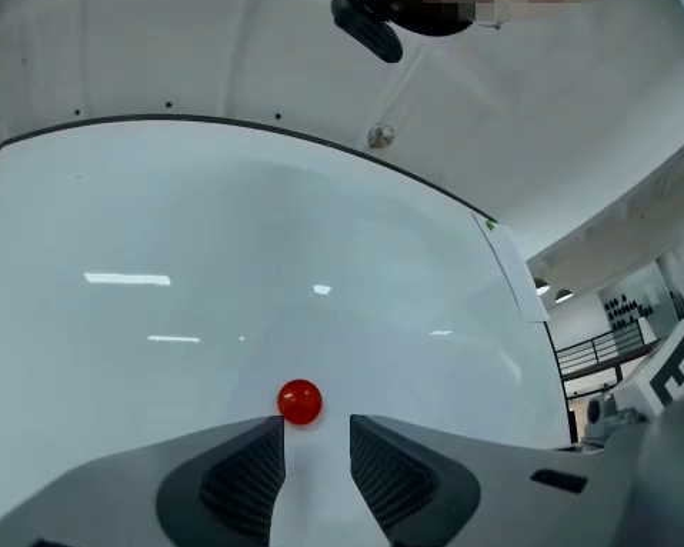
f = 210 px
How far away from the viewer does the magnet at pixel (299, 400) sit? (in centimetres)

12.3 centimetres

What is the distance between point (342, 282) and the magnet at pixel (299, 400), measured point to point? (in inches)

4.4 inches

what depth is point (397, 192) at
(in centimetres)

35.1 centimetres

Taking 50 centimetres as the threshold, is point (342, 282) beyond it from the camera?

no

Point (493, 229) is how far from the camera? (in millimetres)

518 millimetres

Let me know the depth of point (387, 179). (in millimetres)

360 millimetres

